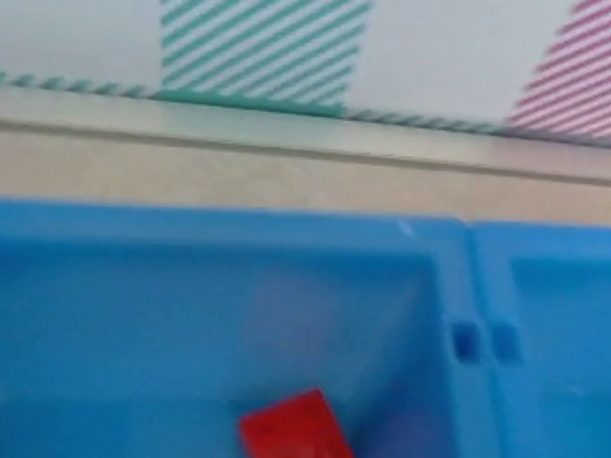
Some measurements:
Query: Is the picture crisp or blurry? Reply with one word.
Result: Blurry
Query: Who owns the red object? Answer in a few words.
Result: Can't tell from the photo.
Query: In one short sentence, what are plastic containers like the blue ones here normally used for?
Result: They are normally used for storing and sorting small items.
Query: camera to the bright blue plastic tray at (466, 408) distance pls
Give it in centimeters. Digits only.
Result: 17.2
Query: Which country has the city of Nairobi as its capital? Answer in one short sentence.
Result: Nairobi is the capital of Kenya.
